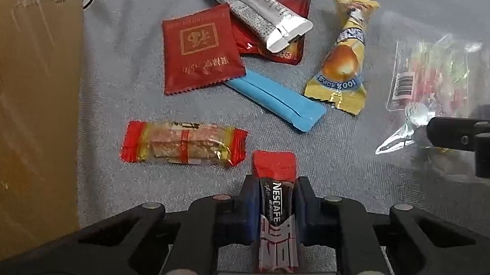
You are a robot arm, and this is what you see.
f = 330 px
**Question:** I want to know how far the red-ended candy bar at pixel (183, 148) is from the red sachet at pixel (199, 54). (Unit: inches) Tell me briefly.
**Answer:** Best guess: 3.1 inches.

**Question:** Does the red-ended candy bar at pixel (183, 148) measure less than 2 inches from side to side? (Y/N)
**Answer:** Y

**Question:** how far is it the yellow wrapped sweet at pixel (344, 59) to the red Nescafe stick at pixel (276, 207)
(Unit: inches) Answer in a sentence.
**Answer:** It's about 4.4 inches.

**Question:** Could a parallel gripper set to 1.5 inches close around the red sachet at pixel (199, 54)? (Y/N)
**Answer:** N

**Question:** Please identify which of the blue stick at pixel (281, 103) and the silver stick at pixel (250, 2) is nearest the camera. Tell me briefly.
**Answer:** Closer: the blue stick

**Question:** Pick the farther one: the red-ended candy bar at pixel (183, 148) or the yellow wrapped sweet at pixel (344, 59). Tell me briefly.
**Answer:** Probably the yellow wrapped sweet.

**Question:** Which is nearer in depth, the brown cardboard box at pixel (5, 77) or the red sachet at pixel (199, 54)? Tell me briefly.
**Answer:** Looks like the brown cardboard box.

